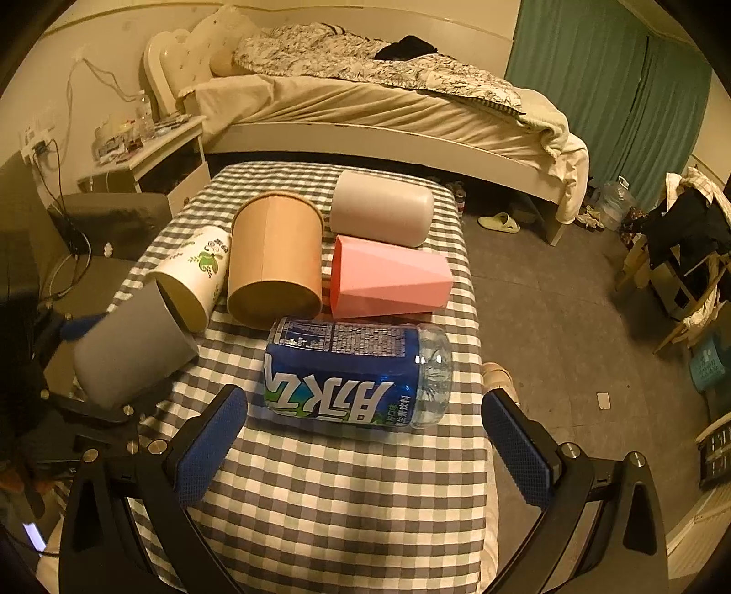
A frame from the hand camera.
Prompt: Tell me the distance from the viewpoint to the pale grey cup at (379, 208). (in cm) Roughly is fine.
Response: 26 centimetres

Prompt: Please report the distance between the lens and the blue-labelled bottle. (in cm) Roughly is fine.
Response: 15 centimetres

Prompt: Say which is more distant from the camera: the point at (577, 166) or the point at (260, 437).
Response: the point at (577, 166)

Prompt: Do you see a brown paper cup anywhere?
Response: yes

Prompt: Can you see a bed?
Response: yes

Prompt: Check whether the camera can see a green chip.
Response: no

